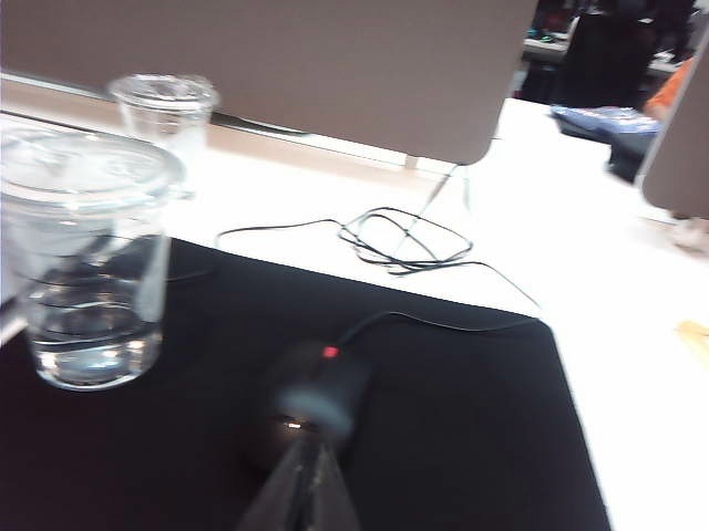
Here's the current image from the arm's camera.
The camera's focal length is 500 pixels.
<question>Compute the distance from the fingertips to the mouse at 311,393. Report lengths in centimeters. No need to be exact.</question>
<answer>Roughly 18 cm.</answer>
